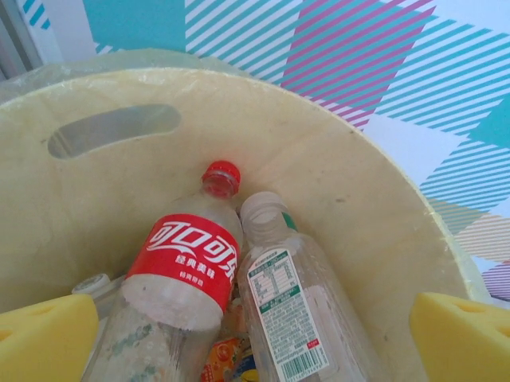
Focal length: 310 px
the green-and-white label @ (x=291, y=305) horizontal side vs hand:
right
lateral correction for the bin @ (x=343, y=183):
right
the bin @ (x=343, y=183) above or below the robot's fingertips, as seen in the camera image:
above
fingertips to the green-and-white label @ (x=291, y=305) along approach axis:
5.7 centimetres
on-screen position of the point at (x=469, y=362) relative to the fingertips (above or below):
below
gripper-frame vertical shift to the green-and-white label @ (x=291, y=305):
5.7 centimetres down
